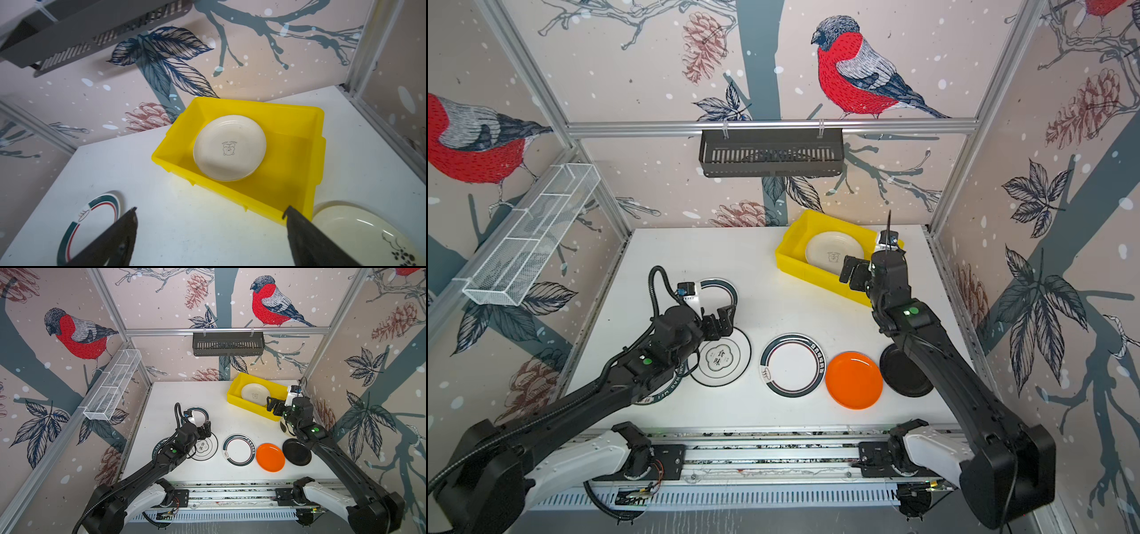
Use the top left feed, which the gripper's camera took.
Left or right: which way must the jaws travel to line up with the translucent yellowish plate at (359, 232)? right
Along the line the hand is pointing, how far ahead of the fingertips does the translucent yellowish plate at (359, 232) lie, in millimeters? 93 millimeters
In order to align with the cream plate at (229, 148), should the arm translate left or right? right
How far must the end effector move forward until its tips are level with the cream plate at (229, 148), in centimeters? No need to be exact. 29 centimeters
